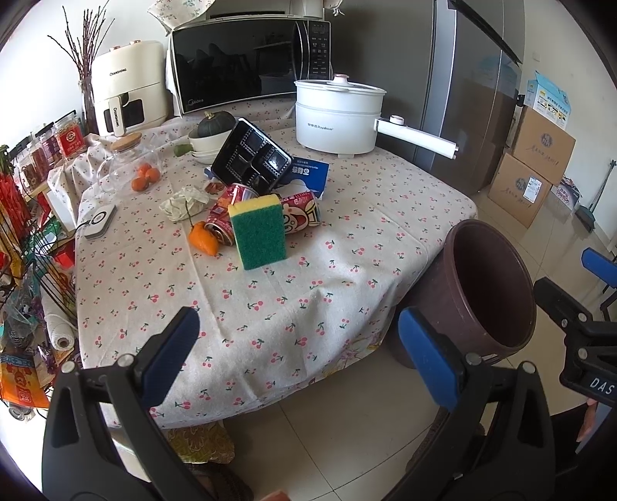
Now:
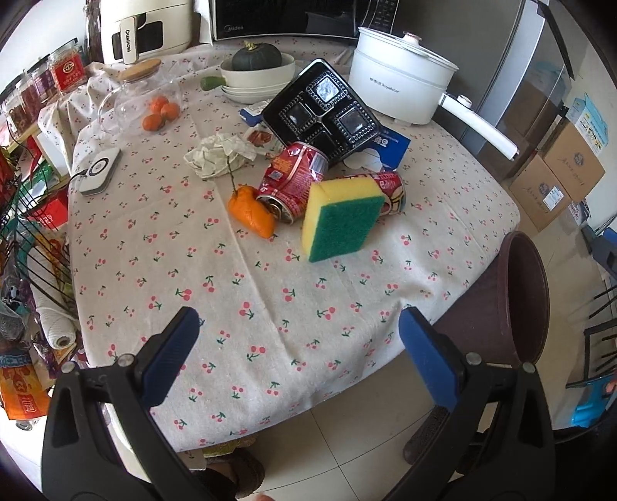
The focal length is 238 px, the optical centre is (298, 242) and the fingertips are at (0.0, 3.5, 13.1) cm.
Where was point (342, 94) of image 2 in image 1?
[264, 141]
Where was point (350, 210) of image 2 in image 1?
[254, 218]
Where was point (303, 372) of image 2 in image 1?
[230, 348]
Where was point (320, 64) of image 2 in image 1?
[243, 122]
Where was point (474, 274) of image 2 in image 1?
[408, 263]
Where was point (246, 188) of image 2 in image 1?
[199, 223]
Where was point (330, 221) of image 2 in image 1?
[242, 228]
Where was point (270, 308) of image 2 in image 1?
[211, 304]
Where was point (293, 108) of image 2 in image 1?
[235, 160]
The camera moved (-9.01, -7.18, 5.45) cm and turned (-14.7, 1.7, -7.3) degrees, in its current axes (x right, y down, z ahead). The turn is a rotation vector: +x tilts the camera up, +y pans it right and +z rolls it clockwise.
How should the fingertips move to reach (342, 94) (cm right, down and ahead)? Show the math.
Same point in image 1: (264, 141)
Lens distortion: too large to triangulate
Depth by eye ≈ 22.9 cm
Right of the camera ≈ 5.0 cm
Down from the camera ≈ -16.9 cm
From the fingertips = (right, down, depth) − fingertips = (5.0, -16.9, 22.9) − (0.0, 3.5, 13.1) = (5.0, -20.4, 9.8) cm
Between the fingers? no
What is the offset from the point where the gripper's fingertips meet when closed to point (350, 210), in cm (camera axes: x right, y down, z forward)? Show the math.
Same point in image 1: (254, 218)
Lens distortion: small
With the camera's turn undone = (254, 218) rotated by (14.7, -1.7, 7.3) degrees = (251, 147)
Parallax in x = 251 − 350 = -99 px
Pixels from centre = 251 − 298 = -47 px
Depth = (focal length × move right − pixels from centre × move ahead) ÷ parallax = (238 × (-9.01) − (-47) × 5.45) ÷ (-99) = (-2144.38 − (-256.15)) ÷ (-99) = -1888.23 ÷ (-99) = 19.1 cm
Right of the camera ≈ 4.3 cm
Down from the camera ≈ -2.6 cm
From the fingertips = (right, down, depth) − fingertips = (4.3, -2.6, 19.1) − (0.0, 3.5, 13.1) = (4.3, -6.1, 6.0) cm
Between the fingers? no
